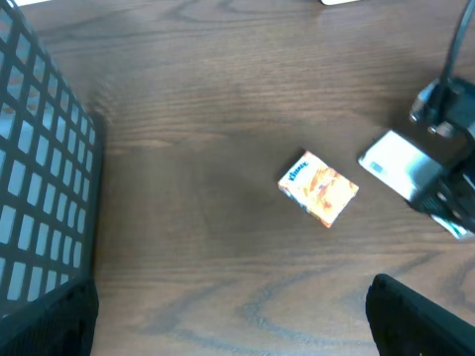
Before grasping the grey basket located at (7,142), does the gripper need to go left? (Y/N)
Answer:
Y
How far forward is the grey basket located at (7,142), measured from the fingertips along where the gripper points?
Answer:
6.1 inches
